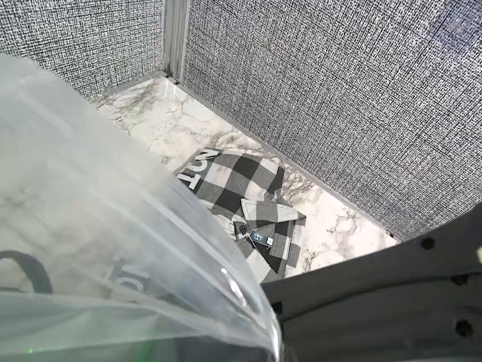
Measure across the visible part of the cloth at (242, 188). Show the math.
Real size ≈ 24.2 cm
Endpoints: (211, 148), (297, 259)
Apparent size = √((297 − 211)² + (259 − 148)²) = 140 px
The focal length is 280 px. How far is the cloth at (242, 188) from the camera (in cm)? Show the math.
Depth = focal length × real size ÷ apparent size = 280 × 24.2 ÷ 140 = 48.4 cm
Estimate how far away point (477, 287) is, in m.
0.094
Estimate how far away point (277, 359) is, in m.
0.085
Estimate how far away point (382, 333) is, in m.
0.100
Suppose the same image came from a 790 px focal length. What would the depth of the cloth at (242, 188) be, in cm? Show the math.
Depth = focal length × real size ÷ apparent size = 790 × 24.2 ÷ 140 = 136.6 cm
